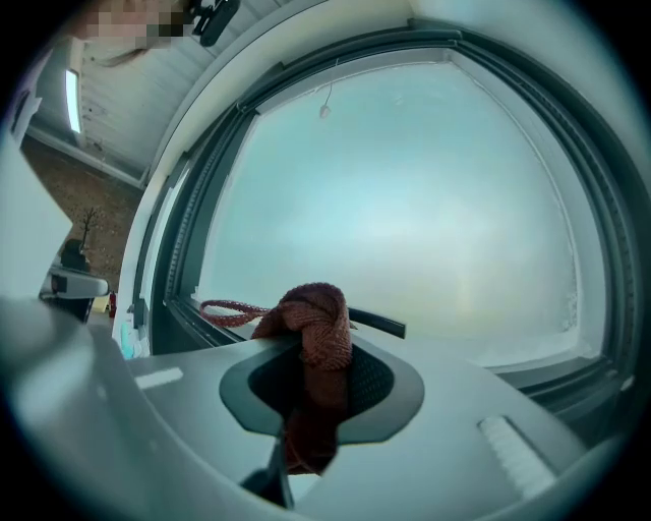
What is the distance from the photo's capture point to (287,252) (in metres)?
0.24

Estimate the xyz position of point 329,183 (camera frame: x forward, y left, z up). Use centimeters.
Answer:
(24.3, -0.8, 11.9)

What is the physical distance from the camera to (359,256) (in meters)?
0.19

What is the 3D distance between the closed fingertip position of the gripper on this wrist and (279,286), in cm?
14.4

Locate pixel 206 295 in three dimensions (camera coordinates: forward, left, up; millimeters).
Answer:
(338, 304, -106)

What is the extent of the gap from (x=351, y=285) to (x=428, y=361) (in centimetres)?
12.6

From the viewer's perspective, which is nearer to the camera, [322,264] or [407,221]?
[407,221]

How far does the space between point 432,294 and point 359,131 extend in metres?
0.30

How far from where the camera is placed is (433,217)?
0.534ft

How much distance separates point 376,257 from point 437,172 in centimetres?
15.1

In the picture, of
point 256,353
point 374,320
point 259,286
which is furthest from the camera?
point 259,286

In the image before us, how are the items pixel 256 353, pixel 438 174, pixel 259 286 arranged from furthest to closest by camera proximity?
1. pixel 259 286
2. pixel 438 174
3. pixel 256 353

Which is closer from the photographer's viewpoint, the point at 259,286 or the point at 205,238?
the point at 259,286

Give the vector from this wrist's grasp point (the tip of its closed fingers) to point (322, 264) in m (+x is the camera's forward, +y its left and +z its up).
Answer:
(0.106, -0.006, 0.040)

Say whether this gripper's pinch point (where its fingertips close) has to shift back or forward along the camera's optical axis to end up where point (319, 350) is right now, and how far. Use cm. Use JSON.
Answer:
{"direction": "back", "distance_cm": 3.2}

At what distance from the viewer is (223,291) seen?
0.31 metres

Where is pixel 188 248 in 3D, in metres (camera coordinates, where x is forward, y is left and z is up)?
(0.345, 0.374, 0.017)

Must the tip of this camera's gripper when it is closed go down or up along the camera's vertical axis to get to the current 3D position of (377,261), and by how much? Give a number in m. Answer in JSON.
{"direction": "up", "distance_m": 0.046}

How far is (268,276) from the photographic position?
9.90 inches

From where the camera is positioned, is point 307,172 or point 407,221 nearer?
point 407,221

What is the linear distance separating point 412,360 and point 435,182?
22.2 centimetres

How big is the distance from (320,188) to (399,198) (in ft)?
0.42

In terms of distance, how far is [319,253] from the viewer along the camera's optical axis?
8.59 inches

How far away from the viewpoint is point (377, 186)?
20.4cm

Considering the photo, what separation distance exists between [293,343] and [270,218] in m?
0.26

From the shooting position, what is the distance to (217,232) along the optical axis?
383 millimetres

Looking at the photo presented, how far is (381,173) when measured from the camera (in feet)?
0.68
